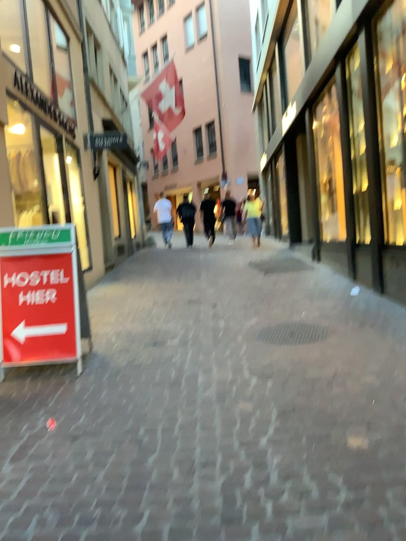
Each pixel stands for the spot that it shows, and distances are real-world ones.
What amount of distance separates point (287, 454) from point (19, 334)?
2.29 metres

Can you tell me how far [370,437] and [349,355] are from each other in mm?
1335

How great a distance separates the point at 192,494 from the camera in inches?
79.1

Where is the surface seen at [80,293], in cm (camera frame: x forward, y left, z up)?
(395, 107, -26)

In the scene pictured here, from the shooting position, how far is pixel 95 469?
2.24m

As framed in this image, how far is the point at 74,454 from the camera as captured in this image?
240cm

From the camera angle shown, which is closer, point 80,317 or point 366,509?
point 366,509

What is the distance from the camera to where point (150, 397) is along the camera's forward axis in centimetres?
313

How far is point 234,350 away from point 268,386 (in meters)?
0.92

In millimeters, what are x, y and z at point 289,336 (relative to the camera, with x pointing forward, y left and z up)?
(4328, -844, -688)

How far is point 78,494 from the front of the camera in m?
2.05

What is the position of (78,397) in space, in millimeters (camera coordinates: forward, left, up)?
(3186, 878, -941)

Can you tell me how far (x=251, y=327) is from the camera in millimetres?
4766

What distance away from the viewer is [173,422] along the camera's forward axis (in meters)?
2.73

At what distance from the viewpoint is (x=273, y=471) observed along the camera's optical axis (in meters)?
2.12

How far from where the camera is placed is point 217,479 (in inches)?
82.8

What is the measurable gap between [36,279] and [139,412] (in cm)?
141

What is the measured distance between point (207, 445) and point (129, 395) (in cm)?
94

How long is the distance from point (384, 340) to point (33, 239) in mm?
3092
